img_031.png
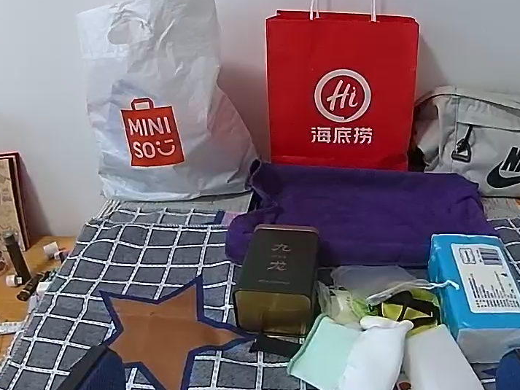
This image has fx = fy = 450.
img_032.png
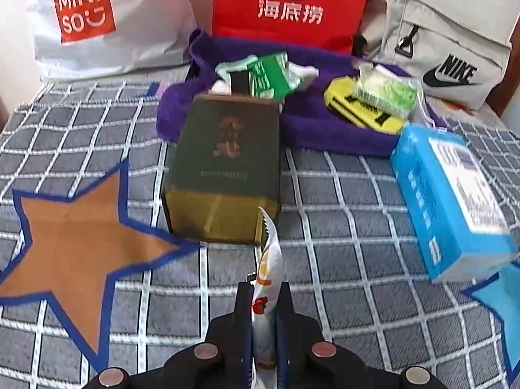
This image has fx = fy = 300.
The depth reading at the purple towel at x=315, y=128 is twelve inches.
